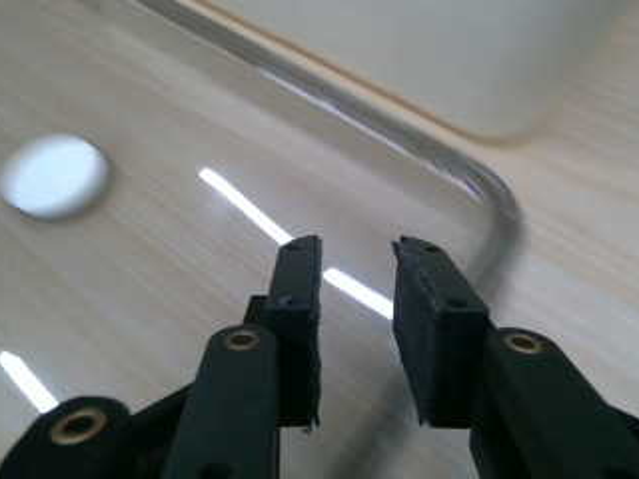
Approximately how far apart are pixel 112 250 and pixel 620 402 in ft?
0.578

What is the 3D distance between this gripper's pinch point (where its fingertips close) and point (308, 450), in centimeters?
5.7

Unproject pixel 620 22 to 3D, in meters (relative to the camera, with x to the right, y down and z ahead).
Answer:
(0.149, -0.107, 0.215)

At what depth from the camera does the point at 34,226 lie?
168 millimetres

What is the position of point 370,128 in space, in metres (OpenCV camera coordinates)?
(0.022, -0.047, 0.186)

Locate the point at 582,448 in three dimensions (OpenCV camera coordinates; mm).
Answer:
(30, 23, 49)

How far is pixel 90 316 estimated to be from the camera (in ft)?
0.488

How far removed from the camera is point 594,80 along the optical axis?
0.651 ft

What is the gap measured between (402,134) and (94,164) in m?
0.129

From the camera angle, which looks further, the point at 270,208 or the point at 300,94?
the point at 300,94

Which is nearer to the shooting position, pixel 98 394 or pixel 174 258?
pixel 98 394

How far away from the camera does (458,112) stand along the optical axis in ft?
0.611

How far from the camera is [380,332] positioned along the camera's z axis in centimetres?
14.2

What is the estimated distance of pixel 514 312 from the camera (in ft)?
0.471

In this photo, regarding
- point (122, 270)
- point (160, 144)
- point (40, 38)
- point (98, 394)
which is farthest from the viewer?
point (40, 38)

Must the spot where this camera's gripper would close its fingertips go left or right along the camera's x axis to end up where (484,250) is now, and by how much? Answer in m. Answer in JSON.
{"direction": "right", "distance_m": 0.051}

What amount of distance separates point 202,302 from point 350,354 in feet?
0.174

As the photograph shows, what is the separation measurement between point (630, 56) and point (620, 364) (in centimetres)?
15.4

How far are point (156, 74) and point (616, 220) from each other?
0.685 ft

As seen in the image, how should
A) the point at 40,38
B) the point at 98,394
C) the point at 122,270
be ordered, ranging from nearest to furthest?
the point at 98,394 < the point at 122,270 < the point at 40,38

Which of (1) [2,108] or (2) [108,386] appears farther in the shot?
(1) [2,108]

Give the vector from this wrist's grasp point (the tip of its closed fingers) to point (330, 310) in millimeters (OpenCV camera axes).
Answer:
(-4, 17, 34)

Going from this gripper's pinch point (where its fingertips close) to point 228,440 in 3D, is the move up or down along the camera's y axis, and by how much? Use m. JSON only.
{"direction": "down", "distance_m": 0.017}

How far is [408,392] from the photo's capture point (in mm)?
133

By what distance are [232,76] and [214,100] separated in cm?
1.7

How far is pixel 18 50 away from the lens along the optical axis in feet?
0.739

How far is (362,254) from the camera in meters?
0.156
